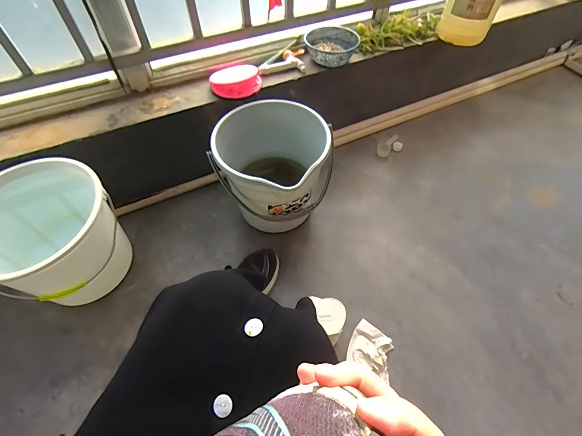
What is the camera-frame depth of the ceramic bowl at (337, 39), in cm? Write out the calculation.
Edges: (303, 40), (360, 40)
Actual span parallel to the image plane ≈ 18.6 cm
Apparent span = 360 - 303 = 57 px
Focal length ≈ 310 px
Distance = focal length · actual span / apparent span = 310 · 18.6 / 57 = 101.2 cm
